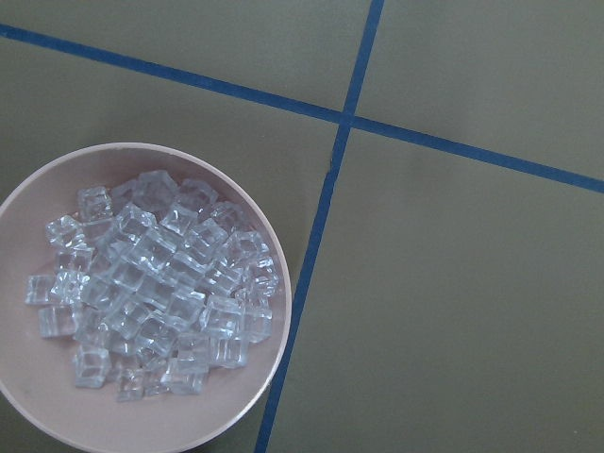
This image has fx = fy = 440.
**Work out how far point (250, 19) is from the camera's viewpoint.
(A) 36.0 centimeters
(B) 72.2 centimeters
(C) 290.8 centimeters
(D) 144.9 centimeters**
A

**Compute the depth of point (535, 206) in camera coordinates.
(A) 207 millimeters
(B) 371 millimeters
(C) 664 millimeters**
B

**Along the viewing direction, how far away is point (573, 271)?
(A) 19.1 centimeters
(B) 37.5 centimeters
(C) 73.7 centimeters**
B

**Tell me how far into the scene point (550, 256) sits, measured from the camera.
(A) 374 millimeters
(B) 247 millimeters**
A

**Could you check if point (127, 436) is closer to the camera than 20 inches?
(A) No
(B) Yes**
B

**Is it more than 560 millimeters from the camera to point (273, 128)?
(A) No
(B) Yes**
A

